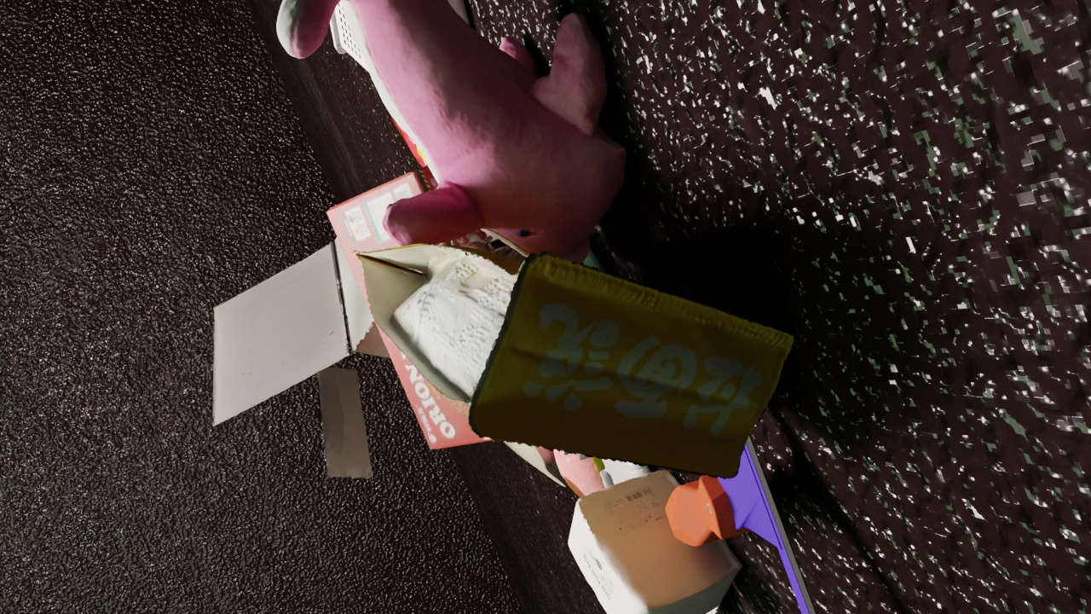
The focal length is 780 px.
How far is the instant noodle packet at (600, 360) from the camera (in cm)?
43.9
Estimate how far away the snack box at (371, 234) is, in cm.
68.0
